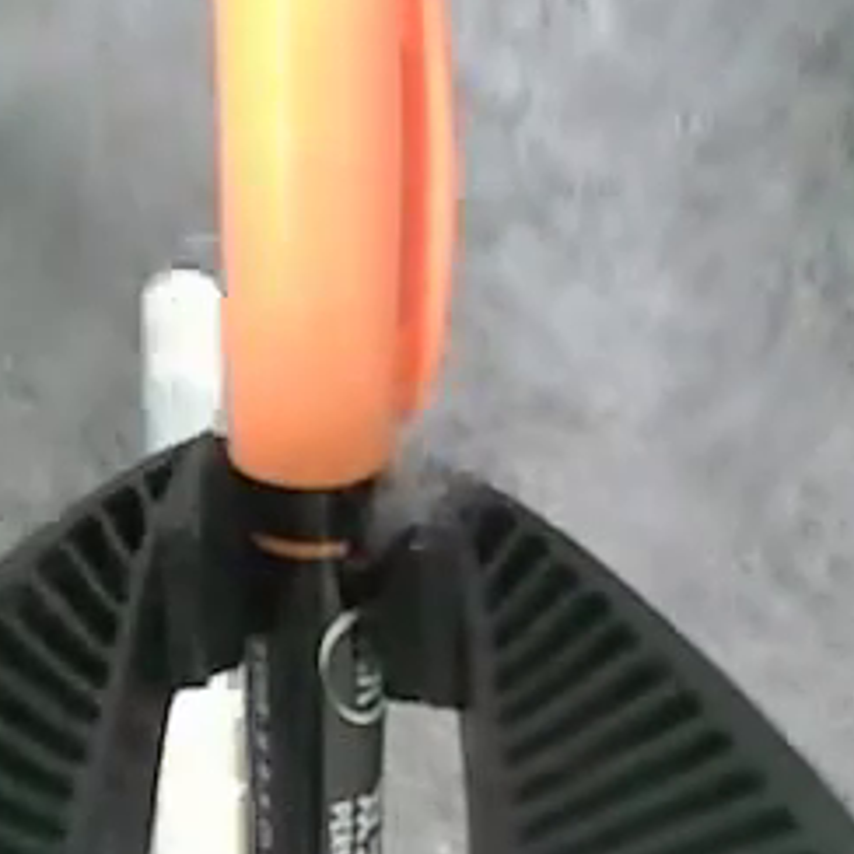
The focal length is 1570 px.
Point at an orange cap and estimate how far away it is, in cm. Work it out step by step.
Pixel: (330, 190)
Endpoints: (218, 173), (453, 167)
Apparent size = √((453 − 218)² + (173 − 167)²) = 235 px
Real size ≈ 1.9 cm
Distance = focal length × real size ÷ apparent size = 1570 × 1.9 ÷ 235 = 12.7 cm
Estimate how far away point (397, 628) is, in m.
0.13
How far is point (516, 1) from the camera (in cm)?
24.8
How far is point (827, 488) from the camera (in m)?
0.25
